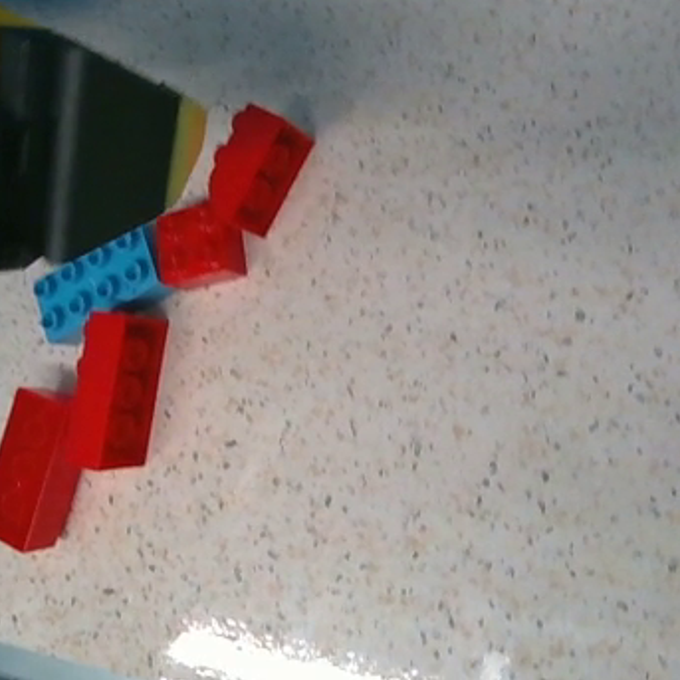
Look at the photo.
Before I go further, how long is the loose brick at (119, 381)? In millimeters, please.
63

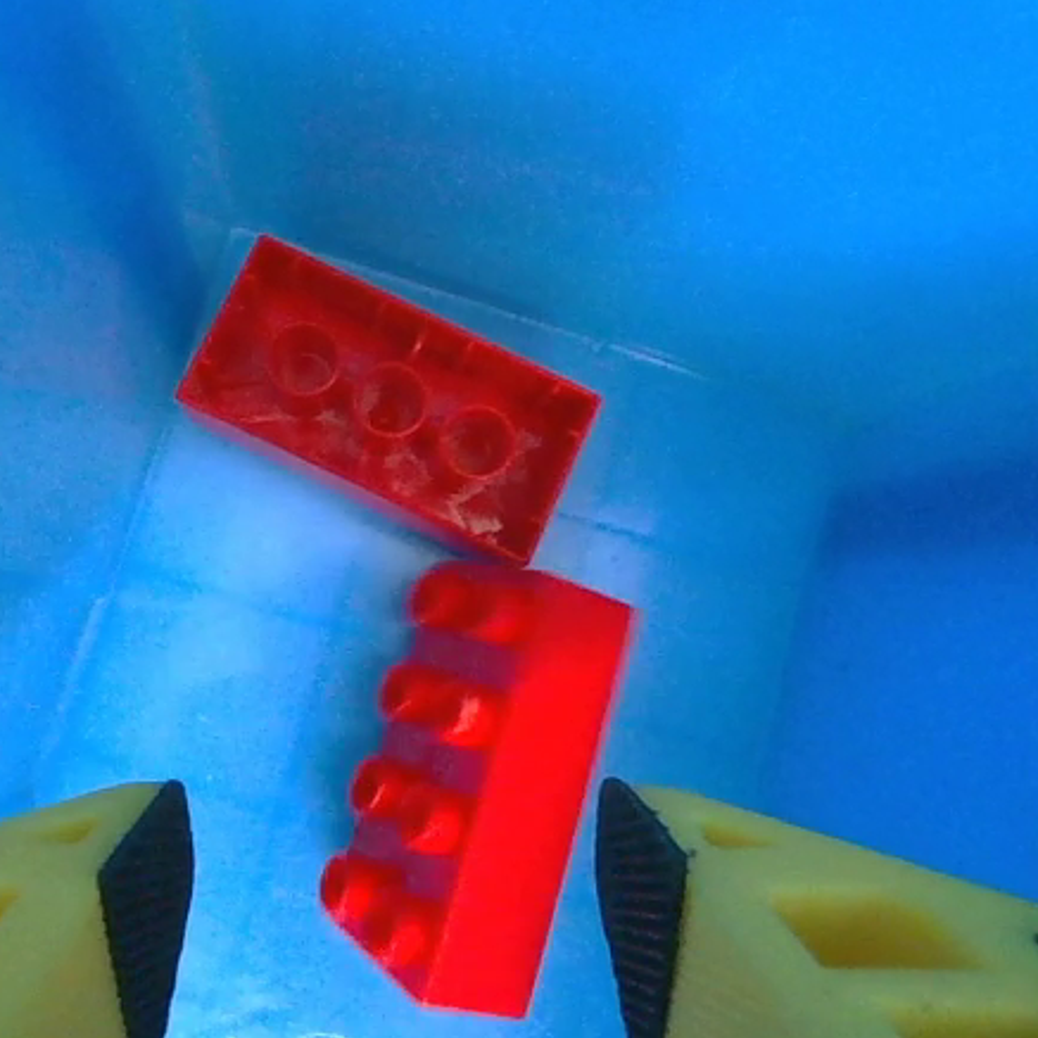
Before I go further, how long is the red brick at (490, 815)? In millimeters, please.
66

